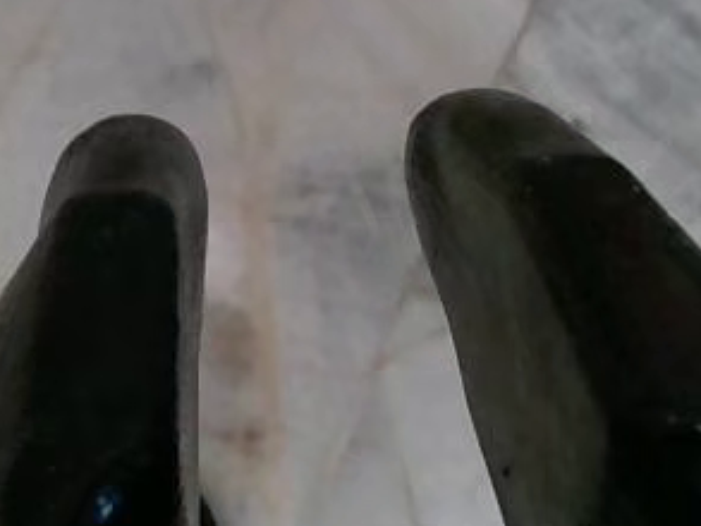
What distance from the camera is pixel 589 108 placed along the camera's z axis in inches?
28.16

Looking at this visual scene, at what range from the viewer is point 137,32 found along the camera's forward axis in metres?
0.681

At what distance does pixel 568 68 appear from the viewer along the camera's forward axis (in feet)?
2.343

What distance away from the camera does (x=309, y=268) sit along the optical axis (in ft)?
2.236

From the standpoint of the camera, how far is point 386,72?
2.292ft

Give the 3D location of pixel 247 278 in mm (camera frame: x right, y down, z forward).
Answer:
(-71, 11, 677)

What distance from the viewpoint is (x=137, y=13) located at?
2.238ft

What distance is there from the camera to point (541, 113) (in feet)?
0.300

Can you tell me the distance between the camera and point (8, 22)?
0.670 metres

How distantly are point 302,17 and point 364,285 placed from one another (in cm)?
20.0

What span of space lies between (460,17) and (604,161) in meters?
0.649

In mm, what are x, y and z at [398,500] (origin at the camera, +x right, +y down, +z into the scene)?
(32, 159, 678)

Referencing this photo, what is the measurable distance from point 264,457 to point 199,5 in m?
0.325

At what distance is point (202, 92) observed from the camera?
684mm

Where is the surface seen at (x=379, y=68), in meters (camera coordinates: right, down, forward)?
(0.022, -0.141, 0.698)
